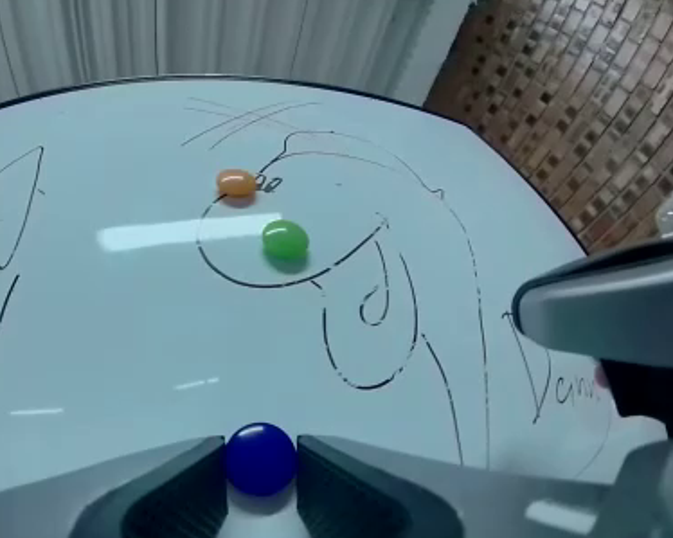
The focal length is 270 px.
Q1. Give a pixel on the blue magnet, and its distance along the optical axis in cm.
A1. <261, 457>, 8.9cm

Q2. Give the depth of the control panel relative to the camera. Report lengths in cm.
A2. Control panel not found

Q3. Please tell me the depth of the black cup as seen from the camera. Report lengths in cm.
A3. No black cup in this image

